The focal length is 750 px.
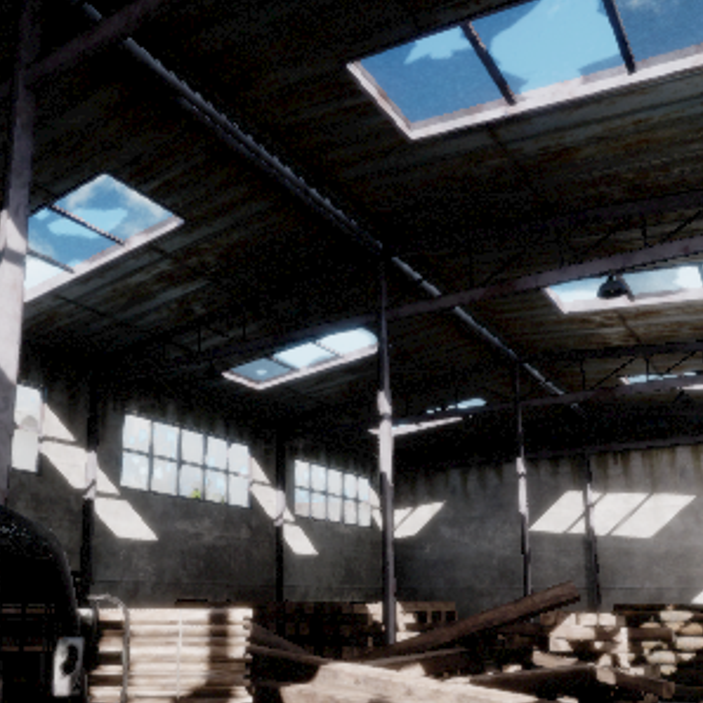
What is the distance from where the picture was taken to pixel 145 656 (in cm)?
395

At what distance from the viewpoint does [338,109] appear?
10725 mm

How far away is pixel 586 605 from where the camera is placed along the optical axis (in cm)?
2618

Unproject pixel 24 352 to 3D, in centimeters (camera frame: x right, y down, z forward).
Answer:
(-745, 7, 1660)

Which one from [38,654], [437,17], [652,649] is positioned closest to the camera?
[38,654]

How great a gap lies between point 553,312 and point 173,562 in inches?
451

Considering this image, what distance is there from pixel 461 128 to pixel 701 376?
11.3 meters

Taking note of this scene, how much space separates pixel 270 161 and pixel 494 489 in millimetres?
20052

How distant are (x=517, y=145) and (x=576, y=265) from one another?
8.32ft

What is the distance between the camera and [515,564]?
2772 cm

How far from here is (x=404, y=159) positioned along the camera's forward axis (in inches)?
468

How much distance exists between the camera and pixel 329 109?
1073 centimetres

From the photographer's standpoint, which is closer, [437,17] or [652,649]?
[437,17]

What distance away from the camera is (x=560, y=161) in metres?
11.8

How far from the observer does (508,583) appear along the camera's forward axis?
2763 centimetres

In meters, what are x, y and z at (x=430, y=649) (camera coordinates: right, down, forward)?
(1.01, 3.91, 9.54)

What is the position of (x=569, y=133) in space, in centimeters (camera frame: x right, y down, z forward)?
(288, -286, 1106)

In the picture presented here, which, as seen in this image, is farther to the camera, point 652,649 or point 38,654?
point 652,649

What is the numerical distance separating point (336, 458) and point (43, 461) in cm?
1331

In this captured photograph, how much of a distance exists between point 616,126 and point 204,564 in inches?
599

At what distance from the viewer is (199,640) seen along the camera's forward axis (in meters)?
4.02

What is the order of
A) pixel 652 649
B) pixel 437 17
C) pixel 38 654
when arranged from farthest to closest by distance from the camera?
pixel 652 649
pixel 437 17
pixel 38 654
